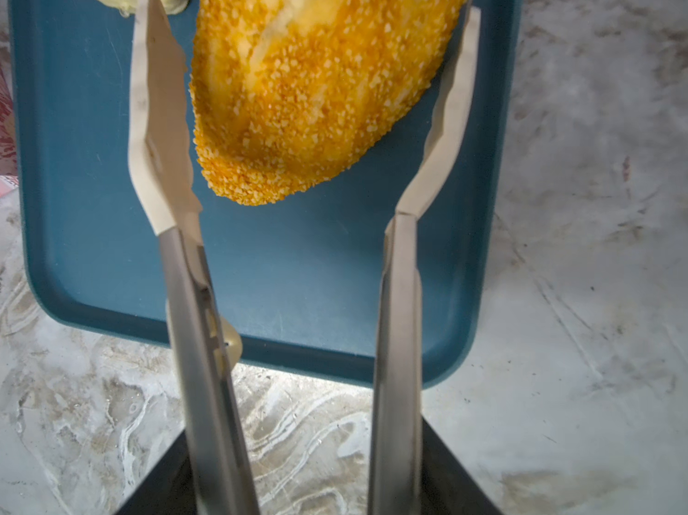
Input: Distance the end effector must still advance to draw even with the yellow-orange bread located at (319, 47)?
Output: The yellow-orange bread located at (319, 47): 4.5 cm.
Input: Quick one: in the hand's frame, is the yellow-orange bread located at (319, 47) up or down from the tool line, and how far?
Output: You'd move 9.5 cm up.
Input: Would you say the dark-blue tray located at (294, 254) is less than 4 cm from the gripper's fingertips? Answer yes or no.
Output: No.
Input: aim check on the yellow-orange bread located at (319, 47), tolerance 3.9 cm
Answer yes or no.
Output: No.
